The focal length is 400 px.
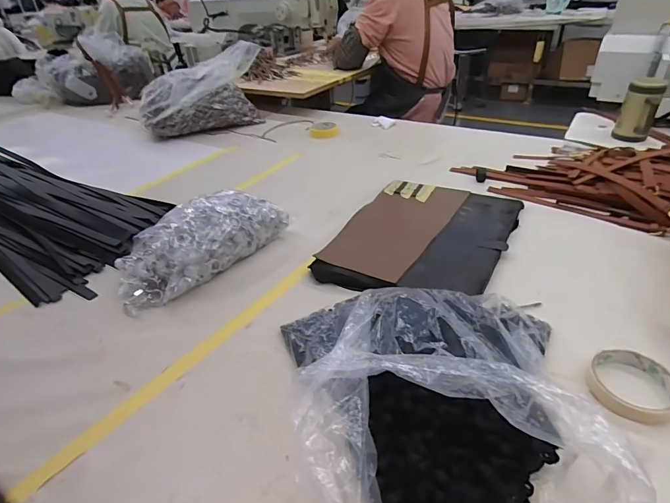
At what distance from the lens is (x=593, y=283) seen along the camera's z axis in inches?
22.64

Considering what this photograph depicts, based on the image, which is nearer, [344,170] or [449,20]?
[344,170]

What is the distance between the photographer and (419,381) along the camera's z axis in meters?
0.36

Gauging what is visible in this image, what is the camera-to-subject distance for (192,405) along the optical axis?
0.46 m

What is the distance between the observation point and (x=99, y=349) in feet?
1.78

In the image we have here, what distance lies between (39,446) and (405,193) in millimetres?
707

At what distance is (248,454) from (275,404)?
59mm

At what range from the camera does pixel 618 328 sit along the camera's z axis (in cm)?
51.4

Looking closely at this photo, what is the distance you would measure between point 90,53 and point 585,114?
1.83 metres

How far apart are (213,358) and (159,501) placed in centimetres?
16.9

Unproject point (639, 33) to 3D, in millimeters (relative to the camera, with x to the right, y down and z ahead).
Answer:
(966, -692, 1249)

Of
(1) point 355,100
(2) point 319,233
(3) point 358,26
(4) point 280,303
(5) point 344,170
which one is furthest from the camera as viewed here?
(1) point 355,100

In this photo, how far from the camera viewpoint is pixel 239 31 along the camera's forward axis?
82.22 inches

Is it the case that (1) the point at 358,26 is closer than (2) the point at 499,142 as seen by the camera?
No

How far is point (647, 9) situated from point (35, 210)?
175.9 centimetres

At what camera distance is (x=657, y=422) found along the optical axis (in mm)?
407

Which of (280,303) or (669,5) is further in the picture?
(669,5)

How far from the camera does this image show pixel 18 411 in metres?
0.46

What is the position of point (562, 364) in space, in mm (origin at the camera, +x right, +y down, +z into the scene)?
(277, 137, 483)

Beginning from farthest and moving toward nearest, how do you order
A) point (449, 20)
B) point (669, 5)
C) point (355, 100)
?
1. point (355, 100)
2. point (449, 20)
3. point (669, 5)

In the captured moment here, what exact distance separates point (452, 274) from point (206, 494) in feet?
1.35

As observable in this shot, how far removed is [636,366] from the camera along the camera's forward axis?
46.5 cm

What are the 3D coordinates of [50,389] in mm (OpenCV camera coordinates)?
(-353, 172, 498)
